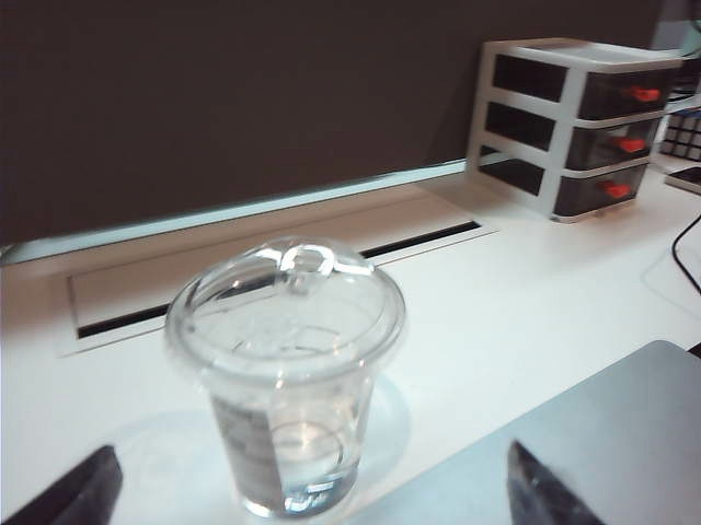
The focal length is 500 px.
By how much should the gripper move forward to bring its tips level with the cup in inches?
2.7 inches

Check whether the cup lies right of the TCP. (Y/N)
N

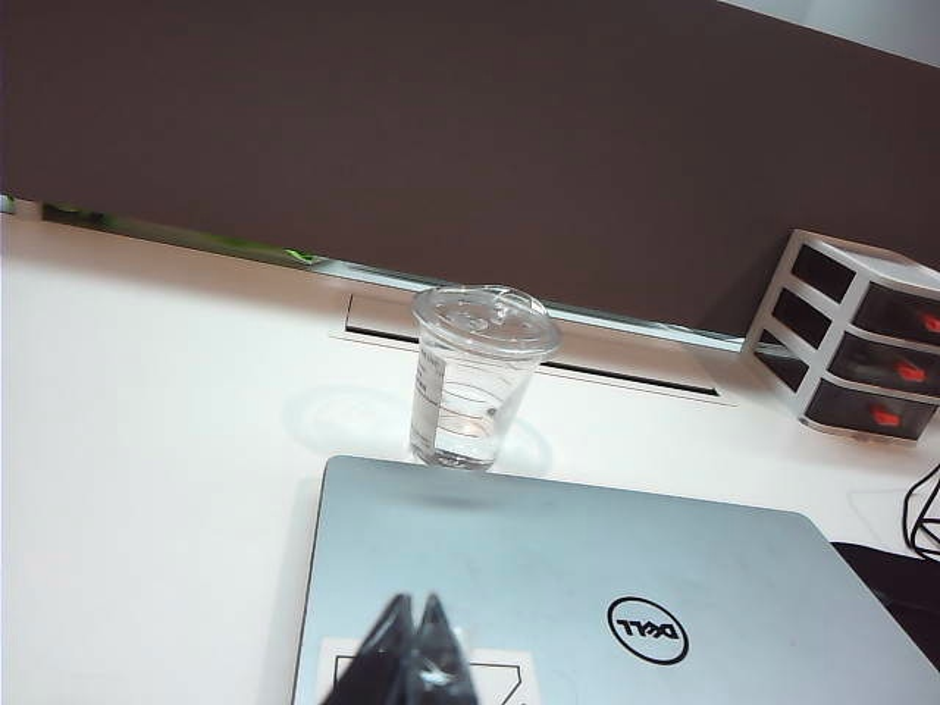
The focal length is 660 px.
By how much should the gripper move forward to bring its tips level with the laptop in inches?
6.9 inches

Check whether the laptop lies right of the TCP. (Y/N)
Y

